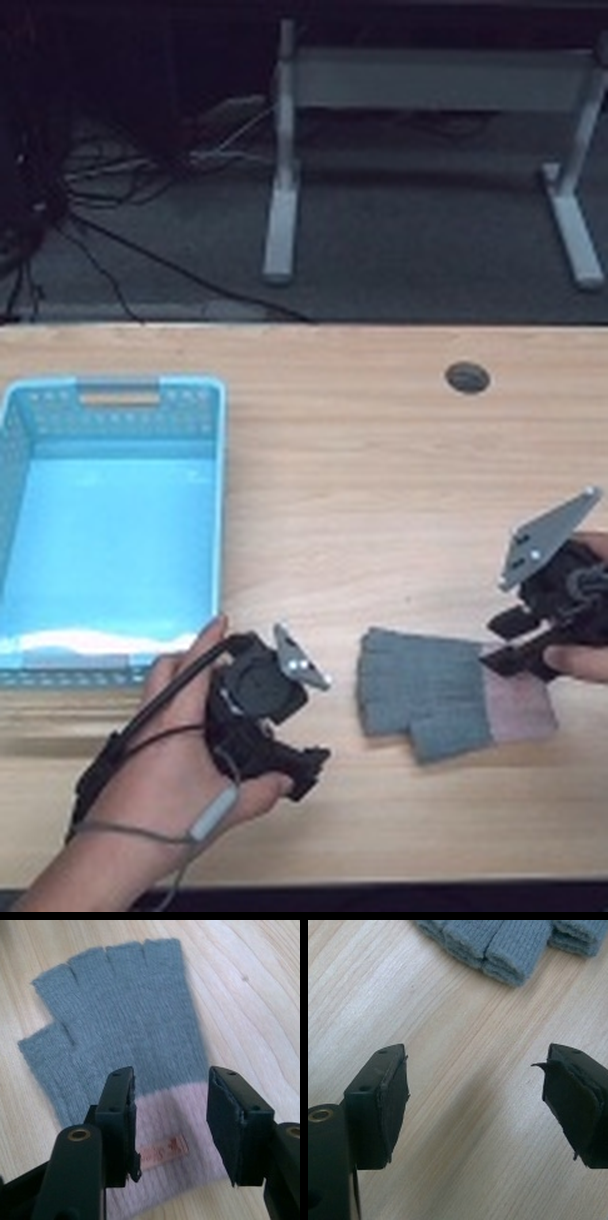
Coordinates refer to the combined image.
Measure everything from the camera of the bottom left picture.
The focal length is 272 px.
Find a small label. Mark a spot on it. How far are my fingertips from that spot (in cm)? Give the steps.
Where the fingertips would meet: at (169, 1091), depth ≈ 11.2 cm
Small label: at (163, 1152), depth ≈ 13.3 cm
Forward = object depth − fingertip depth = 13.3 − 11.2 = 2.1 cm
Right of the fingertips ≈ -0.1 cm
Down from the fingertips ≈ 3.1 cm
Total distance = √(forward² + right² + down²) = √(2.1² + (-0.1)² + 3.1²) = 3.7 cm
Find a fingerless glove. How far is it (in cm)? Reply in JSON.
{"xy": [117, 1033], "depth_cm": 16.6}
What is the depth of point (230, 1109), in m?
0.081
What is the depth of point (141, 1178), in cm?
12.3
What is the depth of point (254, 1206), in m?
0.158
